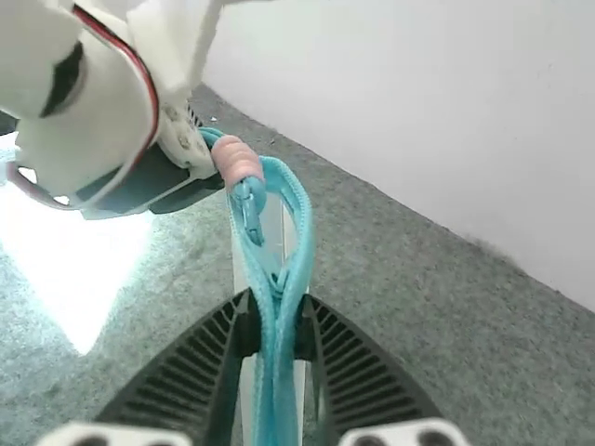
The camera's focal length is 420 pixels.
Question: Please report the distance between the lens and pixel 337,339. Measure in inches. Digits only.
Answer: 4.1

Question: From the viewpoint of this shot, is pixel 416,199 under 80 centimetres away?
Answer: Yes.

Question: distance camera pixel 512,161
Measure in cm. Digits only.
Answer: 39.3

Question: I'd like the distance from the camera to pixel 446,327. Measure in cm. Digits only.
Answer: 36.0

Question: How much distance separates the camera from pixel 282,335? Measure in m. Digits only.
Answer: 0.123

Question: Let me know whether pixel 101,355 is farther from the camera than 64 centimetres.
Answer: No.

